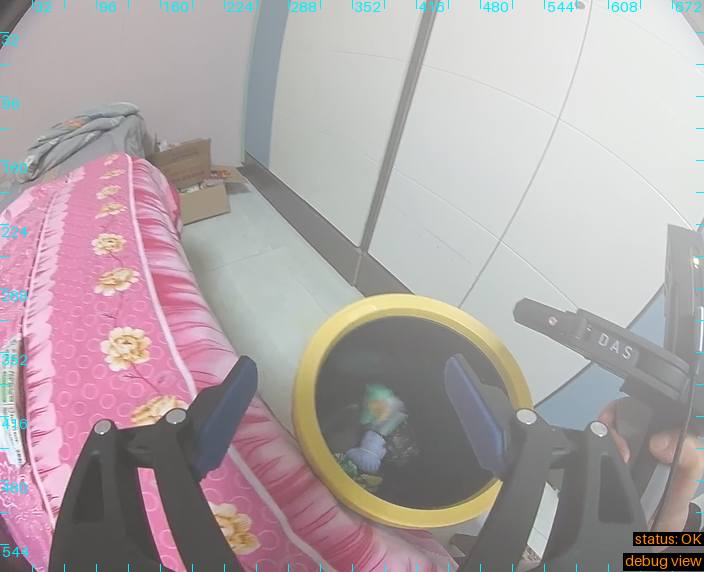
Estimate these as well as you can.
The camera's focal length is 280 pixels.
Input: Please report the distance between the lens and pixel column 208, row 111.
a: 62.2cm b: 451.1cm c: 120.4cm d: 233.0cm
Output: c
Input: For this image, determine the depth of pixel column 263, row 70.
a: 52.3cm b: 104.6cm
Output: b
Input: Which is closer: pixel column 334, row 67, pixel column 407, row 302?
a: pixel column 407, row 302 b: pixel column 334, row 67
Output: a
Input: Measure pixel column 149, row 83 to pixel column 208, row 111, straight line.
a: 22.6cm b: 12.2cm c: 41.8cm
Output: c
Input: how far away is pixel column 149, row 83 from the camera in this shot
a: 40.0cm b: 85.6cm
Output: b
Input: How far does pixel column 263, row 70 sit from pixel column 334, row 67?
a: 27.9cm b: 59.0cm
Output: b
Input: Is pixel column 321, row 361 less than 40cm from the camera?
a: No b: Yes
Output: b
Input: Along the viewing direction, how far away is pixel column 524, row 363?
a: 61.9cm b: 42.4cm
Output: a
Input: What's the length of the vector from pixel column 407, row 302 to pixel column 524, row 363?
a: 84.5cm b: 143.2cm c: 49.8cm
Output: c
